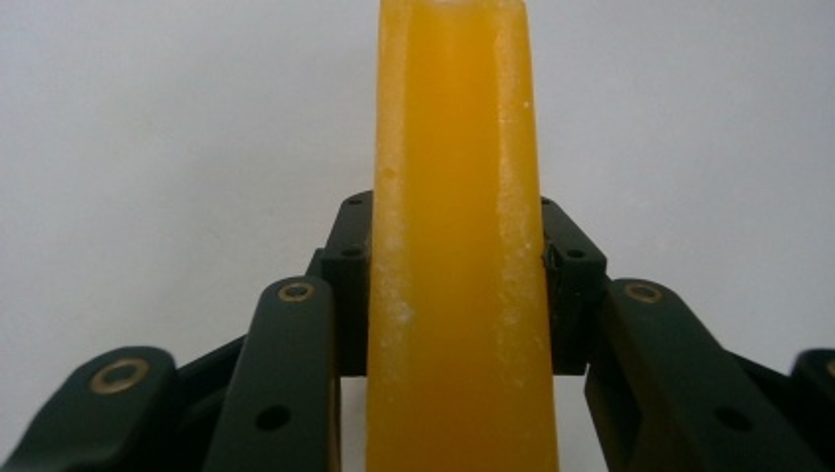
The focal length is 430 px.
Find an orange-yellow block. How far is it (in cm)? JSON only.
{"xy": [459, 343], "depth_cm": 7.4}
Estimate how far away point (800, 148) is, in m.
0.177
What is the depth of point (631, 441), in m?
0.067
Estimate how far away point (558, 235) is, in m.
0.087
